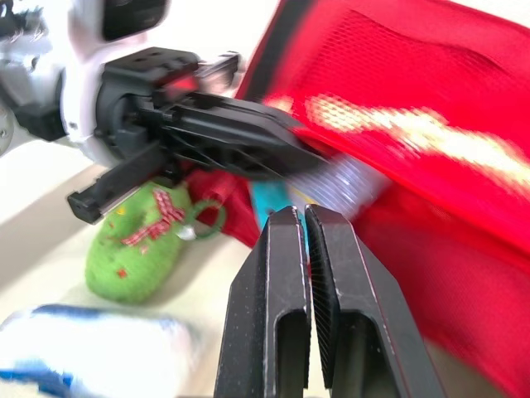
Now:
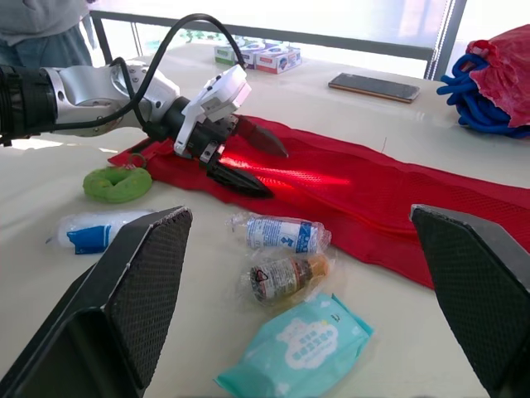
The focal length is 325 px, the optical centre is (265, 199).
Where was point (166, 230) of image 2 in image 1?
on the gripper
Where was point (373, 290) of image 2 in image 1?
out of view
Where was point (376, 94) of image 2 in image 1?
out of view
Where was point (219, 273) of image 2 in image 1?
out of view
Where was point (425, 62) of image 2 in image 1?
out of view
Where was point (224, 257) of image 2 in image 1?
out of view
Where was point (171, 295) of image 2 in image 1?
on the gripper
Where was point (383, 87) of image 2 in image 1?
out of view
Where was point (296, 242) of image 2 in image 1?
out of view
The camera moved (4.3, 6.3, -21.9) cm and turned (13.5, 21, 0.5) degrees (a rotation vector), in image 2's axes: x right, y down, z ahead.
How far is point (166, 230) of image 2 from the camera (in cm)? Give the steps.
In image 1: it moves with the camera, so can't triangulate
Estimated depth ≈ 8.4 cm
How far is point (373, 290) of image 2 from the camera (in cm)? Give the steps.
In image 1: out of view, so can't triangulate
Estimated depth ≈ 26.2 cm
